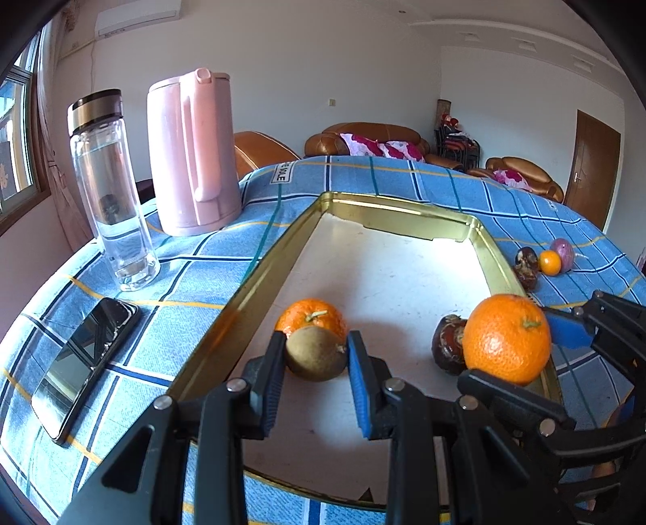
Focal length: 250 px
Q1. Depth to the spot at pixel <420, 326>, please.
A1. 18 centimeters.

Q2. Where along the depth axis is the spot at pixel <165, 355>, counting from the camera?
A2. 15 centimeters.

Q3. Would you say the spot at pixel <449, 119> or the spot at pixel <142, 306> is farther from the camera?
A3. The spot at pixel <449, 119>.

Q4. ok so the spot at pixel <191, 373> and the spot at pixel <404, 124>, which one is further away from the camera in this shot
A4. The spot at pixel <404, 124>.

